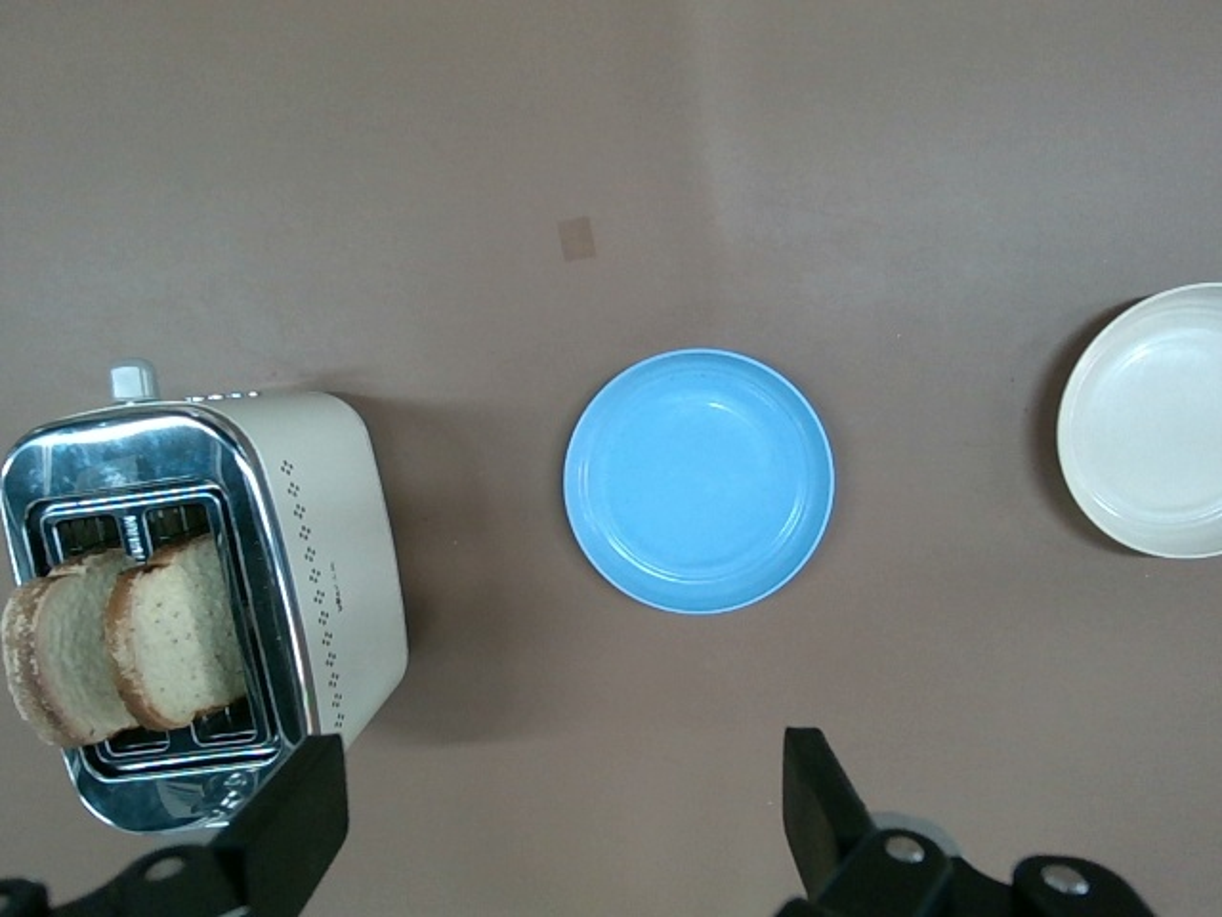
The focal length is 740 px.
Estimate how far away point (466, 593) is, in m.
0.590
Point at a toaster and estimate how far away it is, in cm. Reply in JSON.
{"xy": [264, 472], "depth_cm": 40.8}
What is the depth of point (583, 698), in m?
0.598
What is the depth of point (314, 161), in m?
0.547
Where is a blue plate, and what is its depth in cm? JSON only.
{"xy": [697, 467], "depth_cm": 56.0}
